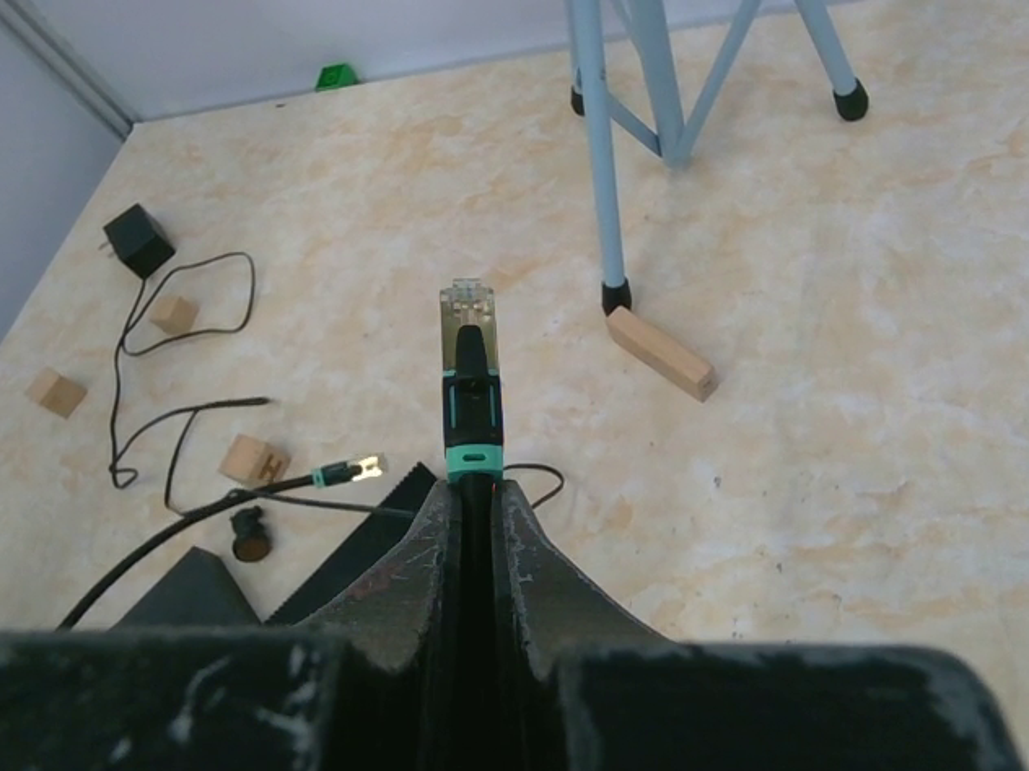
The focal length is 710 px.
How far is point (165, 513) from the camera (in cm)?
52.8
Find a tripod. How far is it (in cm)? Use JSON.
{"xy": [601, 163], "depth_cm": 39.2}
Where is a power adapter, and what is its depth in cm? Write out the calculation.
Pixel: (139, 239)
Endpoints: (117, 258), (160, 226)
Span in pixels = √((160 - 117)² + (258 - 226)²) = 54 px
Real span ≈ 5.1 cm
Distance = focal length · real span / span in pixels = 710 · 5.1 / 54 = 67.1 cm
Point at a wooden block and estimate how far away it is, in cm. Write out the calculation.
Pixel: (658, 350)
Endpoints: (610, 315), (713, 388)
Span in pixels = √((713 - 610)² + (388 - 315)²) = 126 px
Real span ≈ 7.8 cm
Distance = focal length · real span / span in pixels = 710 · 7.8 / 126 = 44.0 cm
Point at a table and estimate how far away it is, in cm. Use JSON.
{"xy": [950, 405], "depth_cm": 36.8}
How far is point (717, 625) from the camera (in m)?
0.357
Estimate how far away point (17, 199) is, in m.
0.791
